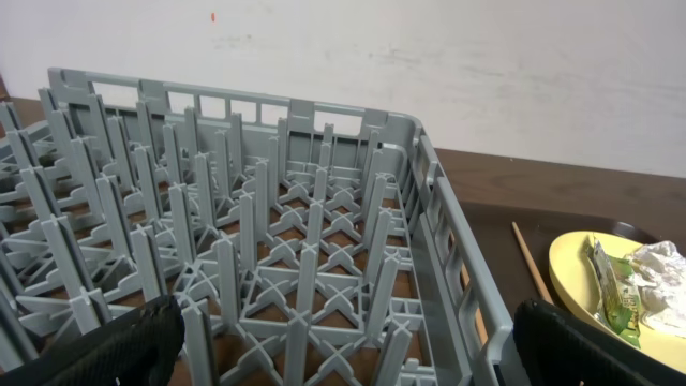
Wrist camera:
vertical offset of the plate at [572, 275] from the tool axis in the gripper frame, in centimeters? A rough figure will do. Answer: 16 centimeters down.
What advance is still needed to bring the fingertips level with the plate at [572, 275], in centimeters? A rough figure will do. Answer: 22 centimeters.
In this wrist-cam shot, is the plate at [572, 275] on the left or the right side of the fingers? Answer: Right.
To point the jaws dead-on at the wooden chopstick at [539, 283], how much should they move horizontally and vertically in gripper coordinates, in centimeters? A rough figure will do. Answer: 20 centimeters right / 16 centimeters down.
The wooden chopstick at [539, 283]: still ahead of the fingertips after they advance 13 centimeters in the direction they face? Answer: Yes.
